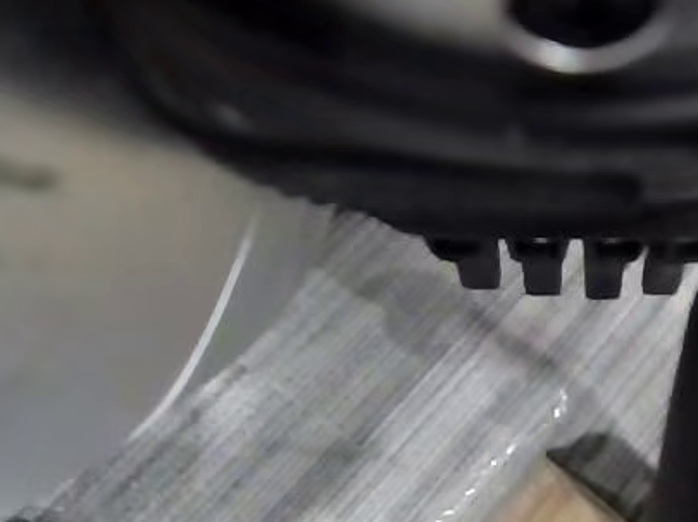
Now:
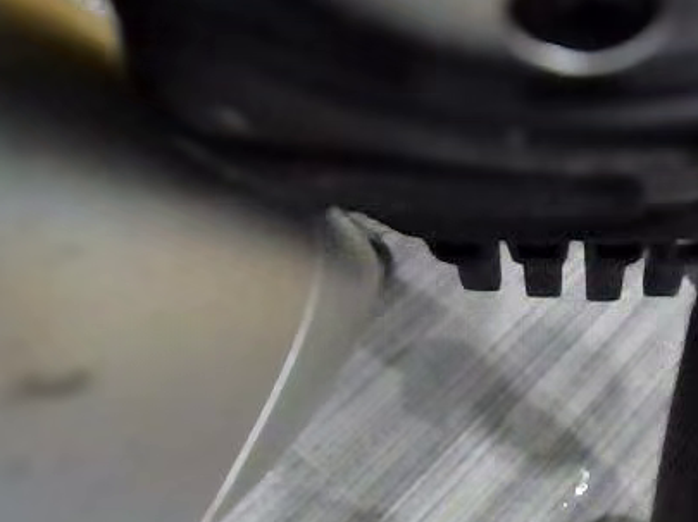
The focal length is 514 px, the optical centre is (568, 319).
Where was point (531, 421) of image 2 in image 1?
[508, 347]
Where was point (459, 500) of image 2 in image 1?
[439, 425]
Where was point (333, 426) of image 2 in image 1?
[304, 356]
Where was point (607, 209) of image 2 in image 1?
on the gripper
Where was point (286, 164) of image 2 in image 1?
on the gripper
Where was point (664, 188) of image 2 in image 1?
on the gripper
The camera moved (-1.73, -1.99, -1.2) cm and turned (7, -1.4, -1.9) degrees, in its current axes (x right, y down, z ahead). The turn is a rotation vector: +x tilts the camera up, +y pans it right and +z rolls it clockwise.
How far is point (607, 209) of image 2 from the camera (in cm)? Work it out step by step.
In image 1: it moves with the camera, so can't triangulate
Estimated depth: about 6.2 cm
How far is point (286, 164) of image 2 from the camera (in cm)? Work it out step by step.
In image 1: it moves with the camera, so can't triangulate
Estimated depth: about 5.5 cm
